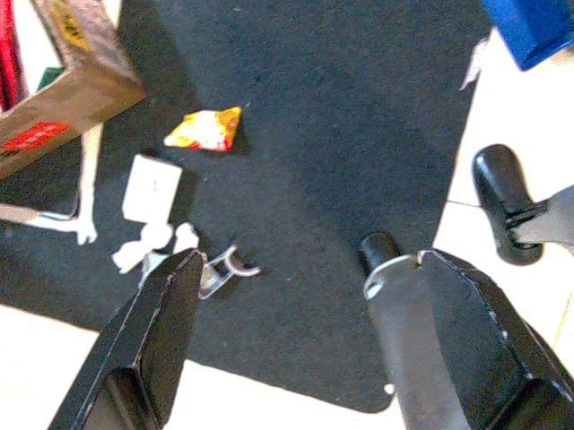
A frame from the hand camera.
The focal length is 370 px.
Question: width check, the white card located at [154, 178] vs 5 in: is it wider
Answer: no

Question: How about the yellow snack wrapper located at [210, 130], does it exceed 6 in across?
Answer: no

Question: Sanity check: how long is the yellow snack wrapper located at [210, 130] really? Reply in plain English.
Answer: A ruler laid along the yellow snack wrapper located at [210, 130] would read about 4.0 in.

